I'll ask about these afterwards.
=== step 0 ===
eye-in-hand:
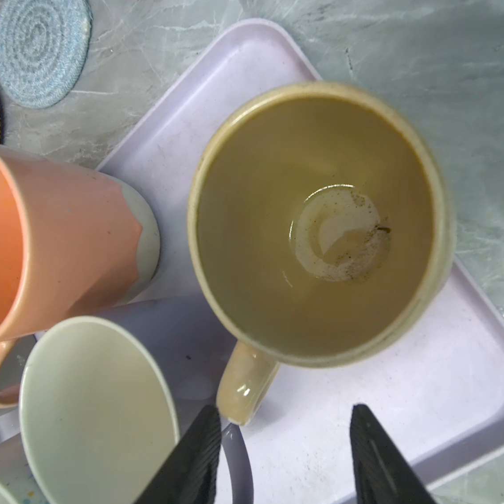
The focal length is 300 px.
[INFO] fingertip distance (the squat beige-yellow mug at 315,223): 11 centimetres.
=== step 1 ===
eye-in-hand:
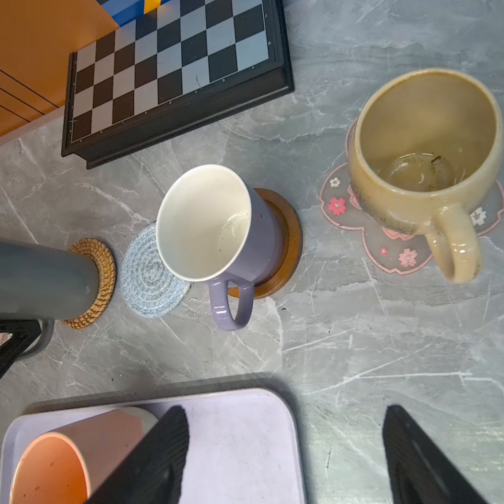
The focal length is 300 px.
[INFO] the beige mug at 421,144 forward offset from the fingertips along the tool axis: 21 centimetres.
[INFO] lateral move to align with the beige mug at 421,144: 12 centimetres right.
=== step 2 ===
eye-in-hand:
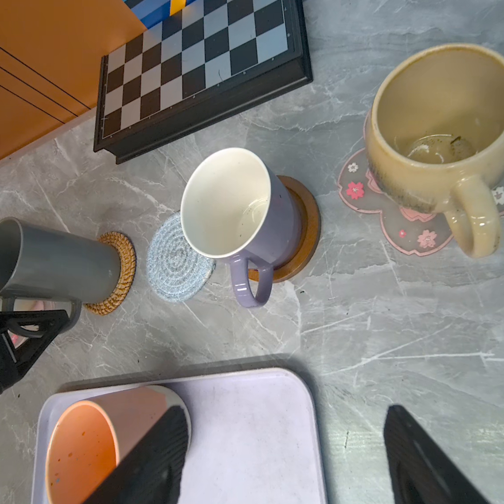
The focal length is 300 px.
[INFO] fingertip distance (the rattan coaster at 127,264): 37 centimetres.
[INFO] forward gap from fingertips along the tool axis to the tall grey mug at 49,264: 22 centimetres.
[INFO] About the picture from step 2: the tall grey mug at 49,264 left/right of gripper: Left.
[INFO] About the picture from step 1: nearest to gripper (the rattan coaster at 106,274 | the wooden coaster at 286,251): The wooden coaster.
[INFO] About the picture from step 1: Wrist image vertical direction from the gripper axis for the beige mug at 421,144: Up.
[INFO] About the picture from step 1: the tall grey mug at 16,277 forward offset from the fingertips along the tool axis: 20 centimetres.
